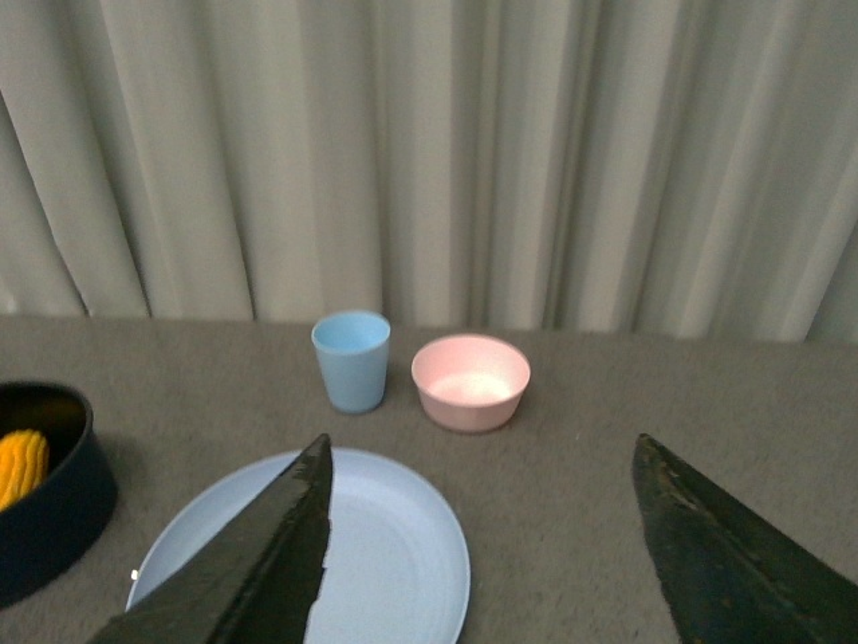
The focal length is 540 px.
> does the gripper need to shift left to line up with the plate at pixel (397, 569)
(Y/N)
Y.
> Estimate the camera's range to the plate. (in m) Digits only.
0.386
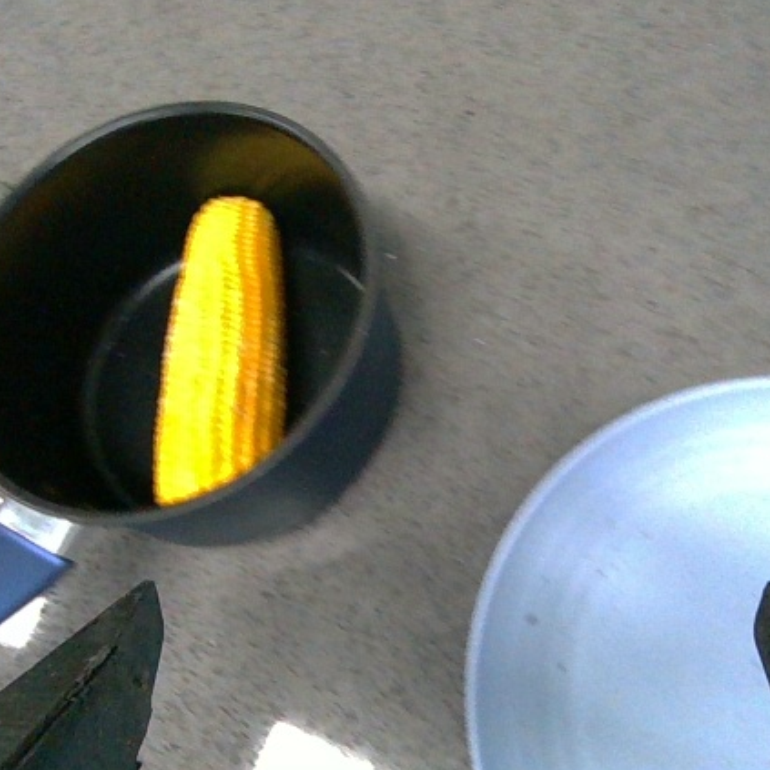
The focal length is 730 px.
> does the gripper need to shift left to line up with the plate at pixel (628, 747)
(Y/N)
N.
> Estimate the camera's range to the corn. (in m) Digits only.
0.288
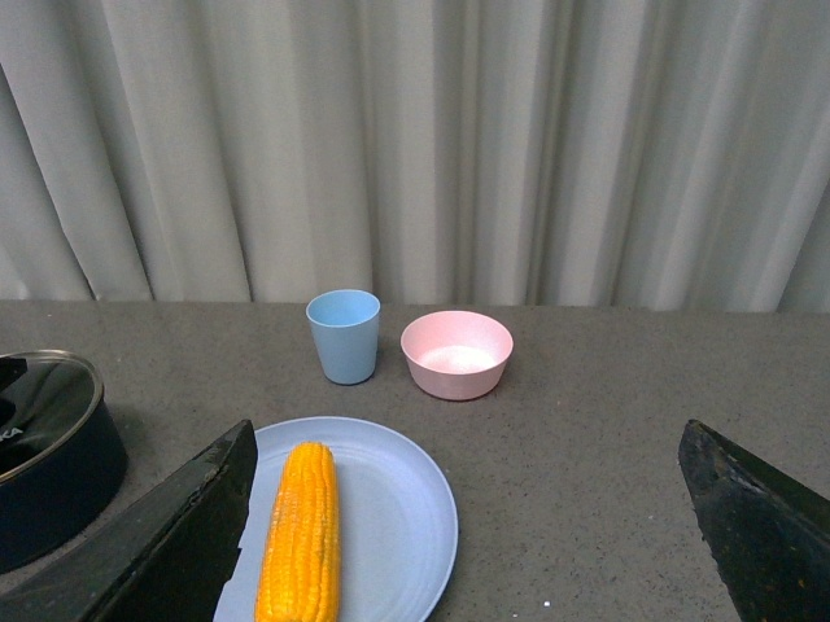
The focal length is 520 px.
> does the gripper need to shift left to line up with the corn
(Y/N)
Y.
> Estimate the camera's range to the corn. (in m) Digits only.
0.326
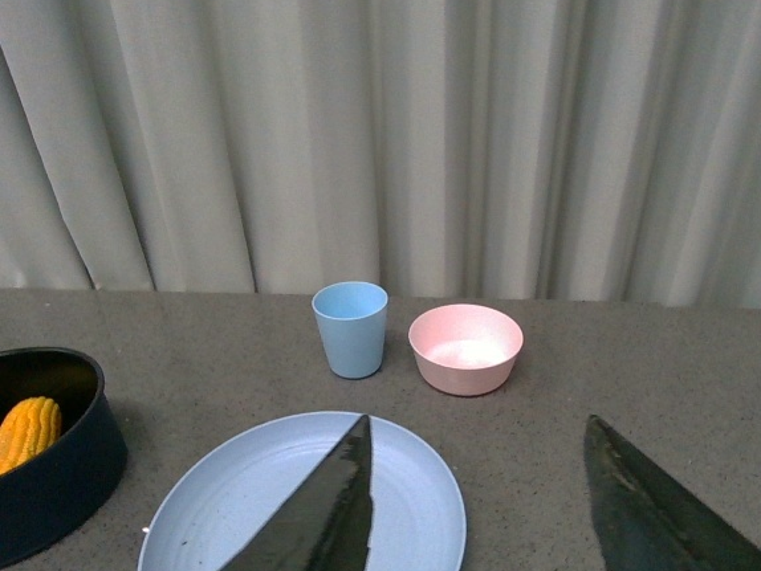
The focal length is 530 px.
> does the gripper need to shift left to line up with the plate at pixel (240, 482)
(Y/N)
Y.
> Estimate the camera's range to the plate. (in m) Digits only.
0.429
